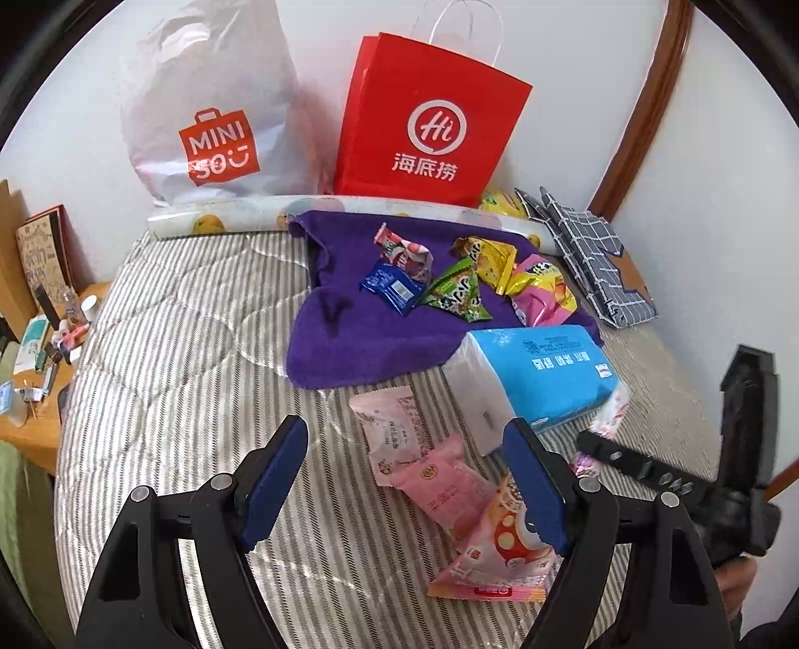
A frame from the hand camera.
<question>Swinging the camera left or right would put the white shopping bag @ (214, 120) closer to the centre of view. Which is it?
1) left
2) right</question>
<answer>1</answer>
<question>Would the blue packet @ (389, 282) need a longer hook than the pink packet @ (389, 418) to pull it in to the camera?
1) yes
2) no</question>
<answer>1</answer>
